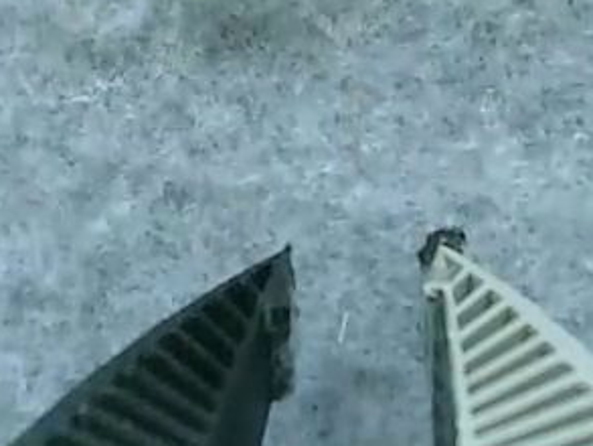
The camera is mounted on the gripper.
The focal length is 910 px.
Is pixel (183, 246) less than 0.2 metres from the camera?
Yes
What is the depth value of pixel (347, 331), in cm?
I'd say 13.6 centimetres.
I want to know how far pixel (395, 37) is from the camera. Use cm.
13.3 centimetres, roughly.
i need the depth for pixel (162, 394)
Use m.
Depth: 0.103 metres.
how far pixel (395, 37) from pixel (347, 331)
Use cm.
Close to 4.4 centimetres.
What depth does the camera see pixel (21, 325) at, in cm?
Depth: 14.8 centimetres.
